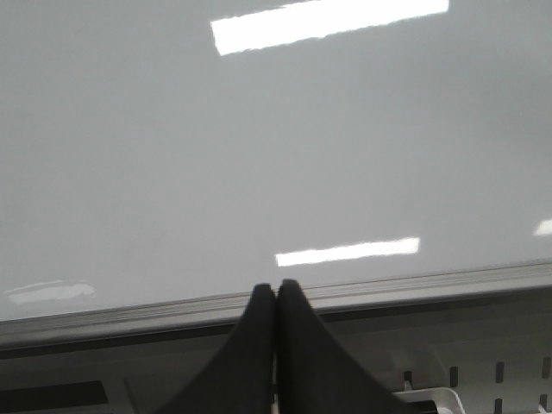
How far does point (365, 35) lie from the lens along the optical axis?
0.333 metres

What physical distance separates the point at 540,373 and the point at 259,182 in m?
0.299

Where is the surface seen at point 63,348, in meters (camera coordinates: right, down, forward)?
(-0.166, 0.115, 0.327)

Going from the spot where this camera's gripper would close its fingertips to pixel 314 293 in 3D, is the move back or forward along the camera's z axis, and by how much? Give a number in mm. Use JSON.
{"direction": "forward", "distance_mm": 192}

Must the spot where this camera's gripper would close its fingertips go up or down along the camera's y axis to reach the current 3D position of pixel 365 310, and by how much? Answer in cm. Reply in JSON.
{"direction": "down", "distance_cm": 4.9}

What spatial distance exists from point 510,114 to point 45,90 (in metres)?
0.373

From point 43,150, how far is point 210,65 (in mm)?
155

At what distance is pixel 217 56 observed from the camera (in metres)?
0.348

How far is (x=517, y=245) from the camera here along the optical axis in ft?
0.989

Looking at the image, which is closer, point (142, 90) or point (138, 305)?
point (138, 305)

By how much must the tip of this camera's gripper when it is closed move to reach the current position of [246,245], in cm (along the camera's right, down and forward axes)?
(-2.6, 0.4, 20.4)

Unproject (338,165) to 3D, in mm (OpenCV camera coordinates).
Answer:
(45, -25, 323)

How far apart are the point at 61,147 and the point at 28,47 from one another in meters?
0.099

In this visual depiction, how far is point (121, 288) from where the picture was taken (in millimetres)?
326

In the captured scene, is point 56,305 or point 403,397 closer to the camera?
point 56,305

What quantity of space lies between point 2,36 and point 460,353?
1.592 ft

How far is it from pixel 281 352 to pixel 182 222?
252mm

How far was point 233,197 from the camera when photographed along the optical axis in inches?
12.93

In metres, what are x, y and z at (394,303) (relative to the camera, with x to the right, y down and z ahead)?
(0.081, 0.074, 0.300)

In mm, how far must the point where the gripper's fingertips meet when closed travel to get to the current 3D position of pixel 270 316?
25

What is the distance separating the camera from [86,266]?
0.332 m

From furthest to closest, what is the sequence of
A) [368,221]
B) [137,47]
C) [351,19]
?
[137,47] → [351,19] → [368,221]

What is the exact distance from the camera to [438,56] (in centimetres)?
32.5

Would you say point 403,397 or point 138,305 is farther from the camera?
point 403,397

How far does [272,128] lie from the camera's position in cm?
33.4

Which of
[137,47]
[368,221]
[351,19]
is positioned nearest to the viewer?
[368,221]

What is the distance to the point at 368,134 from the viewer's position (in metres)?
0.324
